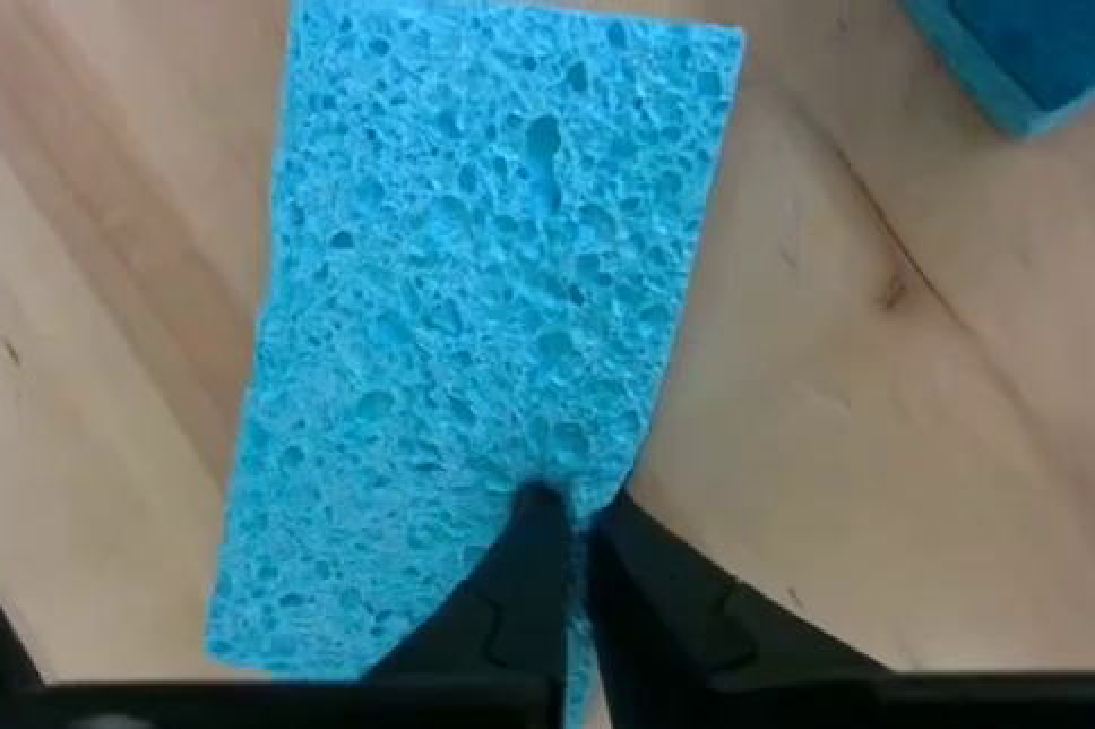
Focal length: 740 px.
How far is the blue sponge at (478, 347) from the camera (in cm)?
10.6
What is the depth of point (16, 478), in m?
0.158
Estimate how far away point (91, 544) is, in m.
0.152
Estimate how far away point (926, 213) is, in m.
0.094
